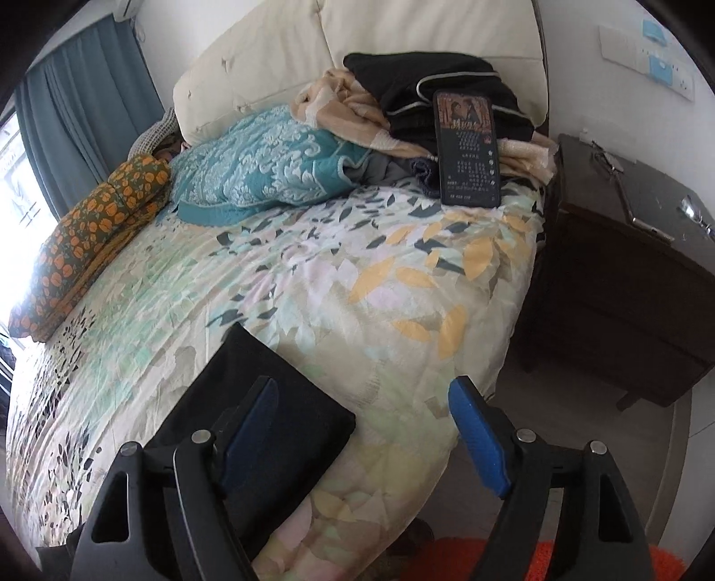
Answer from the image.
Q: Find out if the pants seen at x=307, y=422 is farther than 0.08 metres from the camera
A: yep
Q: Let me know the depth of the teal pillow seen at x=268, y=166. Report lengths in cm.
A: roughly 36.5 centimetres
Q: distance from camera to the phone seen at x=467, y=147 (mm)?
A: roughly 268 millimetres
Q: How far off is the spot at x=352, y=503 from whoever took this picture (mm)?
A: roughly 143 millimetres
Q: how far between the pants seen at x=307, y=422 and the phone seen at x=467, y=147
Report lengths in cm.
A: roughly 32.5 centimetres
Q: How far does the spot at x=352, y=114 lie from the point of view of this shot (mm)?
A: roughly 337 millimetres
